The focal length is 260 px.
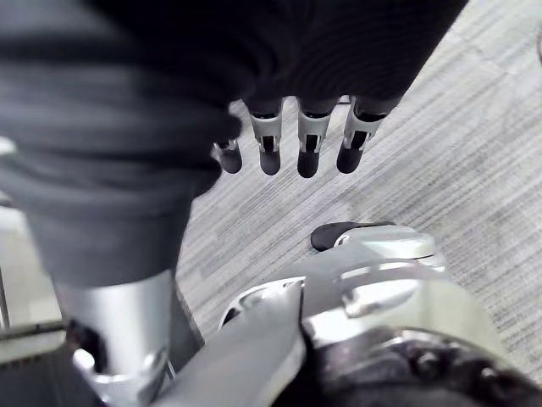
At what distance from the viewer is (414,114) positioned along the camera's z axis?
55.1 cm

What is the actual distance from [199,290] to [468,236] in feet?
1.99

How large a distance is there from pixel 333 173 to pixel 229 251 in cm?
31.5

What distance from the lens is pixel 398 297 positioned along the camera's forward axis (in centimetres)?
9.8

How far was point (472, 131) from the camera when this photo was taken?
1.679 feet

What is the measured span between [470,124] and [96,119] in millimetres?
667

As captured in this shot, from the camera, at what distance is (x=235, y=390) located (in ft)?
0.26

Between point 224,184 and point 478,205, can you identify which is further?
point 224,184

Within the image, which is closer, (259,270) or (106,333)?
(106,333)

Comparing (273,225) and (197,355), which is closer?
(197,355)

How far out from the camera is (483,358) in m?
0.08

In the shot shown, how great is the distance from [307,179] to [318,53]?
21.48 inches

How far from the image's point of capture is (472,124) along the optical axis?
0.51 metres

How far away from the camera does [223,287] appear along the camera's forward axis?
0.64m

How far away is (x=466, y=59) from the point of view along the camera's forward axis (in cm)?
53.2

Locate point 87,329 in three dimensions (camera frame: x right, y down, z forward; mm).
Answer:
(-44, 29, 64)

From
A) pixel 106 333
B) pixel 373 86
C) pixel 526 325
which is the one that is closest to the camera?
pixel 106 333

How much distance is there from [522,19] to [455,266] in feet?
1.76

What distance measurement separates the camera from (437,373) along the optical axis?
0.272 ft

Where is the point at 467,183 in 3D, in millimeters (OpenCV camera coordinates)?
(402, -59, 505)

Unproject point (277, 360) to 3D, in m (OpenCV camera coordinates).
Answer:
(0.004, 0.049, 0.085)

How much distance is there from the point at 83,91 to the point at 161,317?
0.06 metres

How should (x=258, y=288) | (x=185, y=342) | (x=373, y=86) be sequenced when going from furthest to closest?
(x=185, y=342)
(x=258, y=288)
(x=373, y=86)
